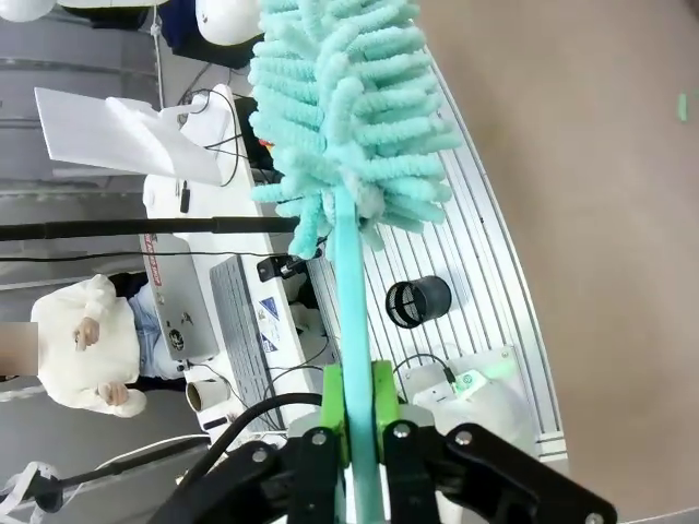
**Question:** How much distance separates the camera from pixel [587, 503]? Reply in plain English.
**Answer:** The camera is separated from pixel [587, 503] by 6.6 centimeters.

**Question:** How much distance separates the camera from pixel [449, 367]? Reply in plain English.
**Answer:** The camera is separated from pixel [449, 367] by 69.0 centimeters.

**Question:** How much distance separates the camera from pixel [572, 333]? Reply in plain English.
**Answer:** The camera is separated from pixel [572, 333] by 43.9 centimeters.

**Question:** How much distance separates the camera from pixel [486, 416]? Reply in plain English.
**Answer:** The camera is separated from pixel [486, 416] by 55.8 centimeters.

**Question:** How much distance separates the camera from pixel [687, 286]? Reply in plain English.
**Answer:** The camera is separated from pixel [687, 286] by 34.0 centimeters.

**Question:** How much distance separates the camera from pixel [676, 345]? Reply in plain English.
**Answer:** The camera is separated from pixel [676, 345] by 34.9 centimeters.

